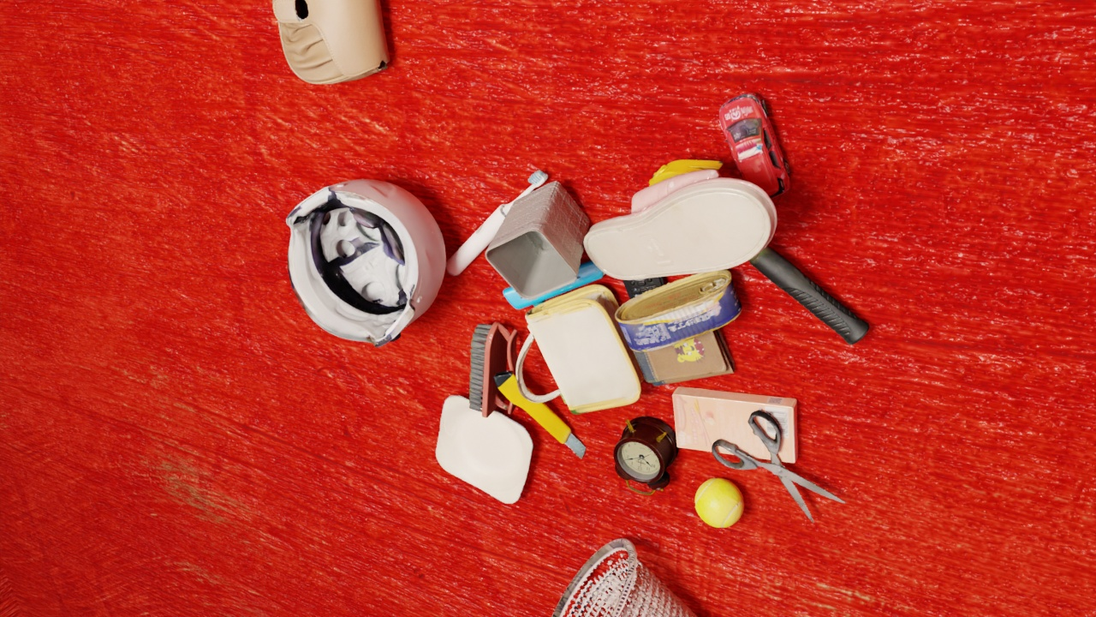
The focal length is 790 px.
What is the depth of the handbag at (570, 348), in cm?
106.5
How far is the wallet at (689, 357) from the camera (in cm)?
101.2
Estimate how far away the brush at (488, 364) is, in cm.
115.0
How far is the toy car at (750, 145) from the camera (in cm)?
86.5
